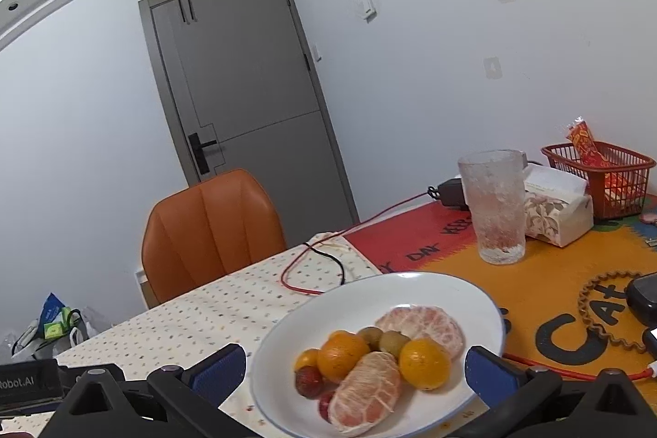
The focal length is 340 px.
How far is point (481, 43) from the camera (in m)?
0.68
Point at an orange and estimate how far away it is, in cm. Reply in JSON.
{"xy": [424, 363], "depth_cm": 23.2}
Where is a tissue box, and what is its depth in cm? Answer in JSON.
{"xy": [557, 222], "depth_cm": 36.8}
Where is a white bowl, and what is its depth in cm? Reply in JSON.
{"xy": [352, 307], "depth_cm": 35.3}
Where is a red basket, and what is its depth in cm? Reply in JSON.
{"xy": [623, 201], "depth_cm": 38.7}
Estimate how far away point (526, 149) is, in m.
0.72
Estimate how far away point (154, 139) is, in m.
1.60
